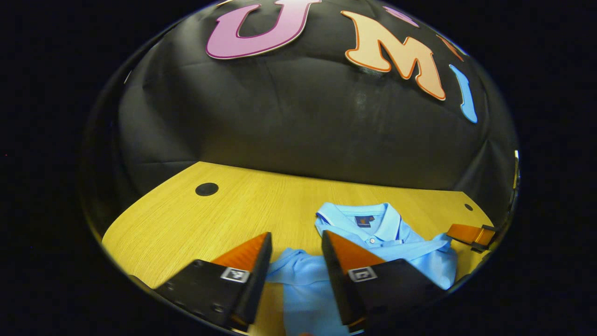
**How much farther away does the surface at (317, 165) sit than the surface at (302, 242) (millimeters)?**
164 millimeters

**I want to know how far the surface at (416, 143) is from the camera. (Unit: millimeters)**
296 millimeters

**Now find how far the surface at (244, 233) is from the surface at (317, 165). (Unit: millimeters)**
242 millimeters

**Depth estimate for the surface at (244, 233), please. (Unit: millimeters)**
199 millimeters

